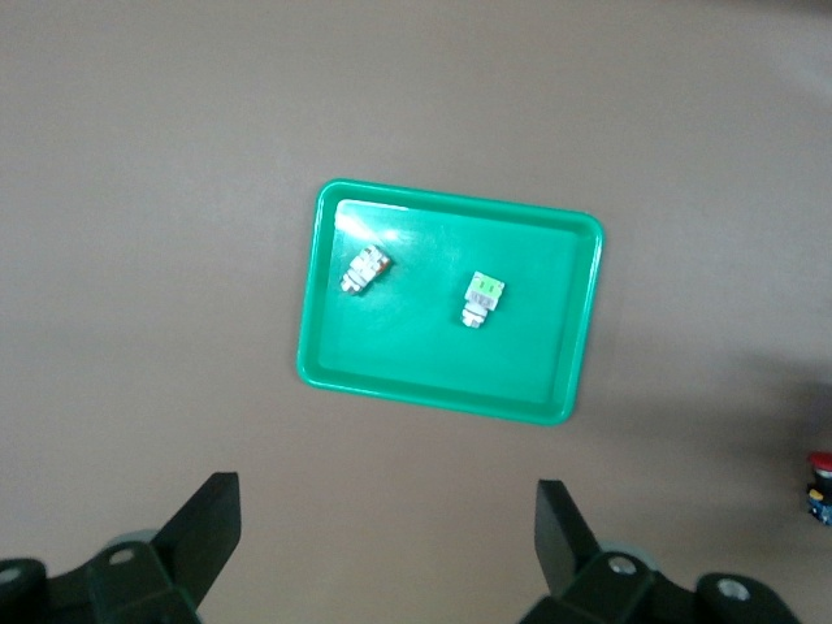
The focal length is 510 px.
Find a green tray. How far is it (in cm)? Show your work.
Pixel: (394, 341)
Opposite edges: (307, 282), (589, 322)
Apparent size = √((589 - 307)² + (322 - 282)²) = 285 px
Actual size ≈ 33.7 cm
Depth = focal length · actual size / apparent size = 510 · 33.7 / 285 = 60.3 cm
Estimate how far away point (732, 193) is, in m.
0.586
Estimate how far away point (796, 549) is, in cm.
62.2
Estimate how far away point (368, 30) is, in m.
0.593
